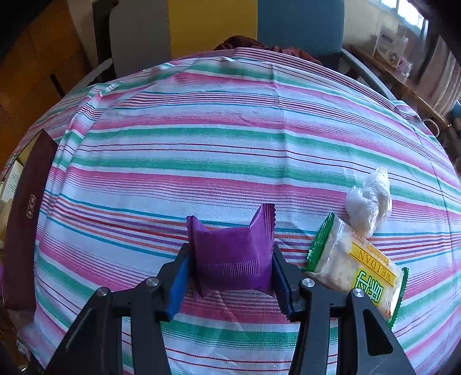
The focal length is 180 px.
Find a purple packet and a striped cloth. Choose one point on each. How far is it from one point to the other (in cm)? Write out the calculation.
Purple packet: at (232, 258), depth ≈ 9.2 cm
Striped cloth: at (210, 138), depth ≈ 17.0 cm
Difference in the image plane ≈ 9.6 cm
Depth difference = 17.0 - 9.2 = 7.8 cm
Distance = √(difference in the image plane² + depth difference²) = √(9.6² + 7.8²) = 12.4 cm
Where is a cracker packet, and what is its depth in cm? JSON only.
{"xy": [343, 261], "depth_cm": 9.6}
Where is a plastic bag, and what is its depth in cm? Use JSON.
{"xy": [368, 203], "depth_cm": 10.5}
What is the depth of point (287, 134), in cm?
17.1
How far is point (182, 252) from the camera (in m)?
0.104
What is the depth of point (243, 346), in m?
0.091
